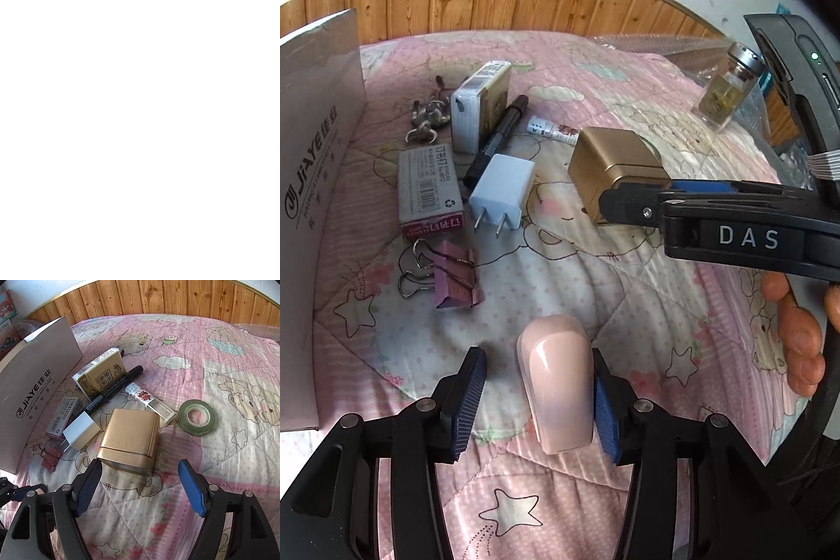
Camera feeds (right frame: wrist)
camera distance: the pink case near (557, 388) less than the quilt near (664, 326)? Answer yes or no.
Yes
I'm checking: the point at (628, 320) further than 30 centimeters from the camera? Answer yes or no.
No
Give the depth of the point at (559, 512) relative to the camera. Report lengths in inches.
That's 4.0 inches.
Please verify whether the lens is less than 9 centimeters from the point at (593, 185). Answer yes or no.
No
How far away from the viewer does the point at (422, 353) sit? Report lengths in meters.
I'd say 0.118 meters.
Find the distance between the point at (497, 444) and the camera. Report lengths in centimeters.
11.1 centimeters or so.
